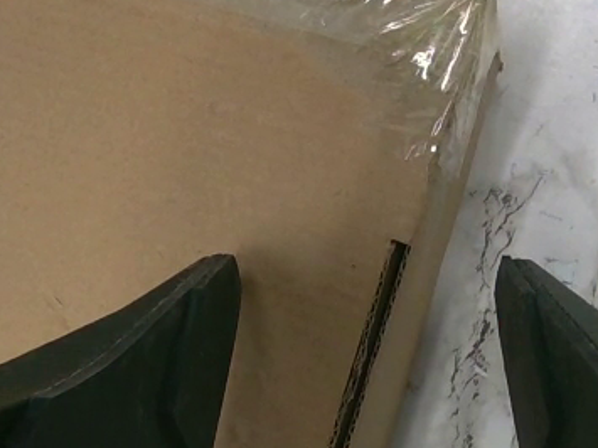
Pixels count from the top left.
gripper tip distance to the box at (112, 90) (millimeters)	80
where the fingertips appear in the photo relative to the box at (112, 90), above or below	below
